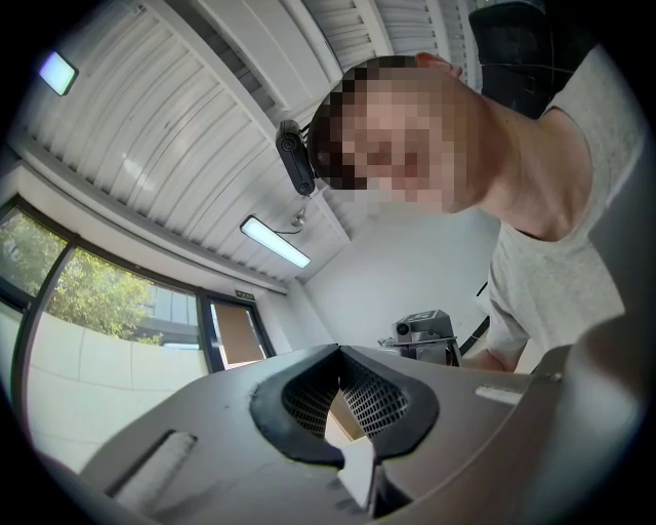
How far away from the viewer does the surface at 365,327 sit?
roughly 2.28 m

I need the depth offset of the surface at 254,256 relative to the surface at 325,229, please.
roughly -0.43 m

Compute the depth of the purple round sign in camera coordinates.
I can't find the purple round sign in this picture.

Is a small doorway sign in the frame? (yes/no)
yes

